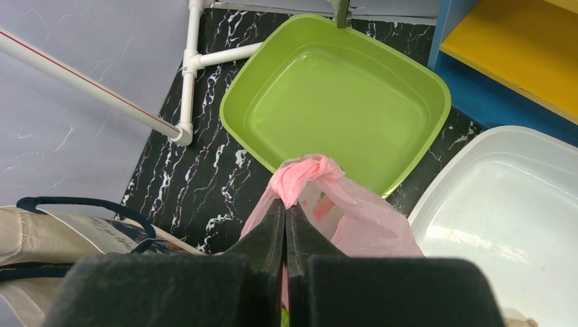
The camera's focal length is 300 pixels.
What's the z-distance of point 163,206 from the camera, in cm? approx. 64.4 centimetres
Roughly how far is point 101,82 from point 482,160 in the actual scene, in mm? approx. 742 millimetres
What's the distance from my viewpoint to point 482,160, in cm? approx. 46.4 centimetres
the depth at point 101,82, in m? approx. 0.621 metres
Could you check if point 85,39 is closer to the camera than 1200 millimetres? yes
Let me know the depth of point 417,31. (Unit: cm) approx. 56.3 centimetres
